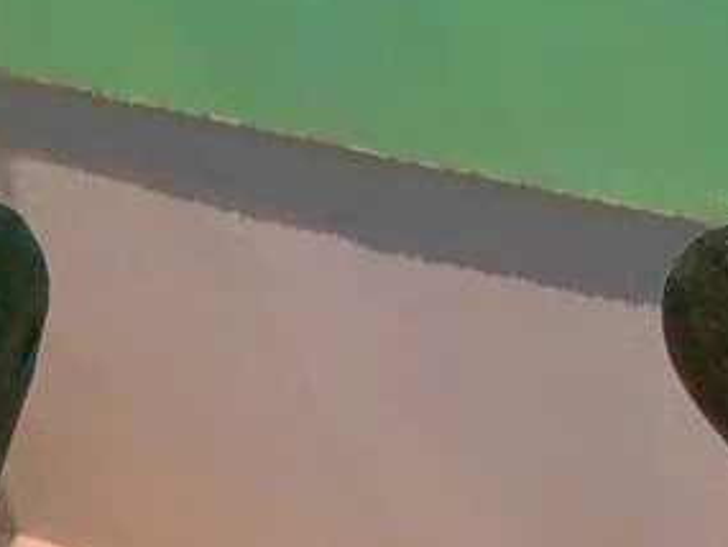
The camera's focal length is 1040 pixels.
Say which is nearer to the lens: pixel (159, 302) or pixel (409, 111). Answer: Closer: pixel (409, 111)
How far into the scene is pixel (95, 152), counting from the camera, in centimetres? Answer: 38.0 cm from the camera.
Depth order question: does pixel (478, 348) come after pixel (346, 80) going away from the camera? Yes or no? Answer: yes
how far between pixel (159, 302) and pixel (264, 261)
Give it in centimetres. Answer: Straight line: 7.2 cm.
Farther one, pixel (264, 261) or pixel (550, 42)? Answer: pixel (264, 261)
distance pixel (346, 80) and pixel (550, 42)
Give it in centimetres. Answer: 6.3 cm
